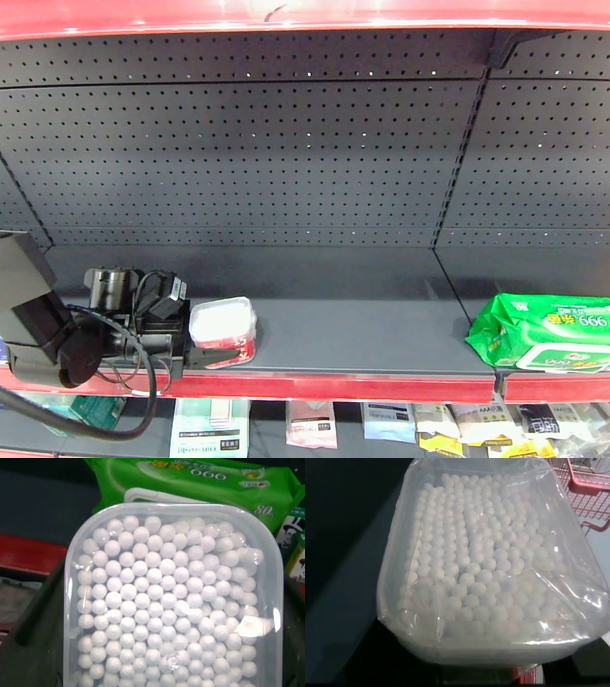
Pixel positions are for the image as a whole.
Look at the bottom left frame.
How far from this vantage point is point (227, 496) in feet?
0.927

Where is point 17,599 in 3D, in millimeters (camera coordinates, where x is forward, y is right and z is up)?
(762, -337, -68)

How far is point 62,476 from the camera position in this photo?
469 mm

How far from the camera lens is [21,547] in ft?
1.150

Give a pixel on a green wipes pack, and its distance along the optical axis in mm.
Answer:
(197, 477), 288 mm

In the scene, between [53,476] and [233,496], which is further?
[53,476]

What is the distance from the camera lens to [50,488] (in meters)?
0.435

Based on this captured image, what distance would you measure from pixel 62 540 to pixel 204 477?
0.567ft

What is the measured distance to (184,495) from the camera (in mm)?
285

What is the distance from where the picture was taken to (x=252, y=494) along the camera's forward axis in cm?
28.2

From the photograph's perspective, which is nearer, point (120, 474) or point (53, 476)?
point (120, 474)

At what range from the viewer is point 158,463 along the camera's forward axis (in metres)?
0.299

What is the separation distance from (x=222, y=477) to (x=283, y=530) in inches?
5.36

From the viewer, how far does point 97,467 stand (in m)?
0.292

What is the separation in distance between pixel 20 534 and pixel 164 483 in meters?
0.183

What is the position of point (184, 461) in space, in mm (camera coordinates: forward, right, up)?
(309, 32, 110)

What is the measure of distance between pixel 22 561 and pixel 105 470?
151 millimetres
